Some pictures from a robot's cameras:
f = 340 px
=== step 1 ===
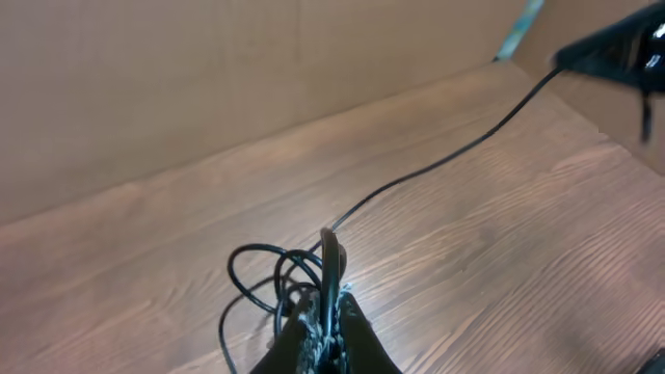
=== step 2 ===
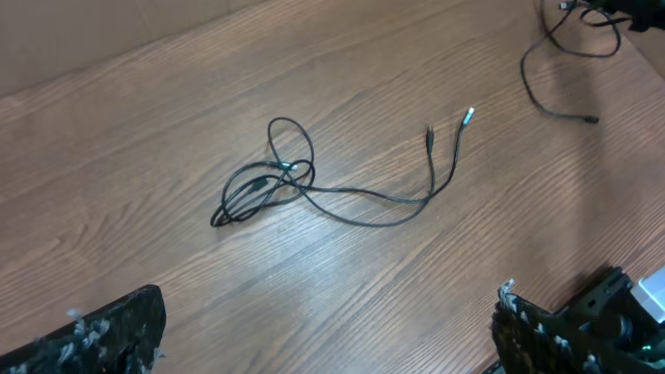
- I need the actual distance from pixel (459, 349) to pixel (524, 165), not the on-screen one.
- 345 mm.
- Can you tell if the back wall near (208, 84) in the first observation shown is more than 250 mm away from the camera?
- Yes.
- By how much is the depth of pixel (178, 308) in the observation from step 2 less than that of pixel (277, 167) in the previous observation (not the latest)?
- 260 mm.
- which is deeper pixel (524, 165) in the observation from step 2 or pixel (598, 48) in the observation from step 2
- Pixel (598, 48) in the observation from step 2.
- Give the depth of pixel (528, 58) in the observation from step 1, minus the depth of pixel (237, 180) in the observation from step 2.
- 492 mm.
